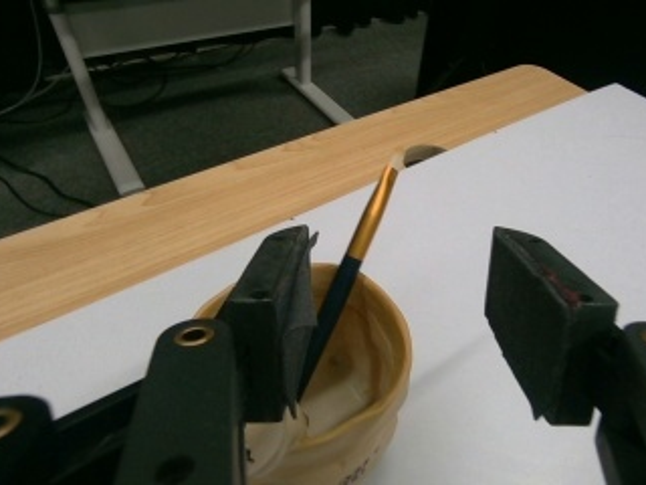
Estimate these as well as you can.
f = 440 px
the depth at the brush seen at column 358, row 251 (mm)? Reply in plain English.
That's 151 millimetres.
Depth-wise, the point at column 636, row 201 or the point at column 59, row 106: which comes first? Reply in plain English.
It's the point at column 636, row 201.
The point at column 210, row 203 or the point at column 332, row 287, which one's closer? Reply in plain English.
The point at column 332, row 287 is closer to the camera.
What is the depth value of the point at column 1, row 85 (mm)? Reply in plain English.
About 1653 millimetres.
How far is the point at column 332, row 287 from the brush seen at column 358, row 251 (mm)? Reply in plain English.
Straight line: 15 millimetres.
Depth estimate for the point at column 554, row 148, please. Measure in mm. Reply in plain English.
Somewhere near 356 millimetres.
